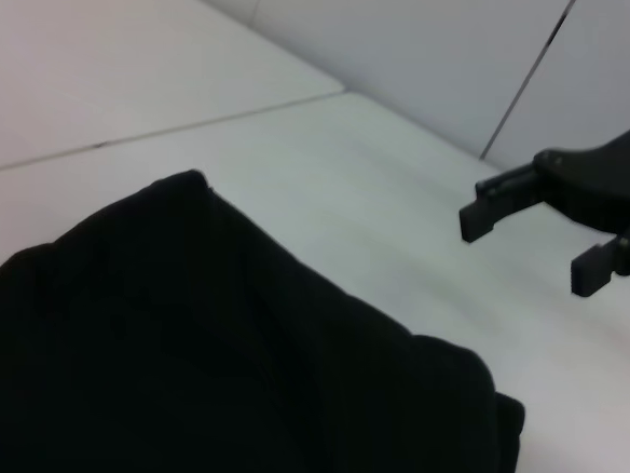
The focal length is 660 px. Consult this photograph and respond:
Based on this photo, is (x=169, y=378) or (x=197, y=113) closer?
(x=169, y=378)

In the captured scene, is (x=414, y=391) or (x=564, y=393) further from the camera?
(x=564, y=393)

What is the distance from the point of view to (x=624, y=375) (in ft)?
1.716

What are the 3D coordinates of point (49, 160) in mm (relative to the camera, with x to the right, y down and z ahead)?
(-183, -52, 456)

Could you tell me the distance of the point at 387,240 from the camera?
1.844ft

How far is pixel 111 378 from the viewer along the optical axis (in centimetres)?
31.5

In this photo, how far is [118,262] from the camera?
381 mm

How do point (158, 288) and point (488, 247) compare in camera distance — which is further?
point (488, 247)

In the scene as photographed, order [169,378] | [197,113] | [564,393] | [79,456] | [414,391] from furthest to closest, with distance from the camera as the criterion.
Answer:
1. [197,113]
2. [564,393]
3. [414,391]
4. [169,378]
5. [79,456]

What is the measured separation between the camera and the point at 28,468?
262 millimetres

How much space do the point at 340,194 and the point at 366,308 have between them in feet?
0.627

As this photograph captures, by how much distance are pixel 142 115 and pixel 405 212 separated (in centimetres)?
25.6

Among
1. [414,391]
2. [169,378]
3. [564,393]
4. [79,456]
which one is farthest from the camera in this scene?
[564,393]

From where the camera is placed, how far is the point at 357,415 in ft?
1.185

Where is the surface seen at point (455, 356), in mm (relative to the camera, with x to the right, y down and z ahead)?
(91, 78, 426)

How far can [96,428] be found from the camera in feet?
0.948

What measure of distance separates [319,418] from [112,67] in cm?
43.7

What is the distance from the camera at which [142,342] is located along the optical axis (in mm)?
341

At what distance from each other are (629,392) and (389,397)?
233mm

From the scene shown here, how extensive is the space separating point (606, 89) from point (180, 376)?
0.666 m

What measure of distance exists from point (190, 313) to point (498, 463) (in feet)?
0.633

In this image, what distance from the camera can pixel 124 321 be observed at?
13.72 inches

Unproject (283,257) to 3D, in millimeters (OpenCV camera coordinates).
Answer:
(-21, 14, 442)
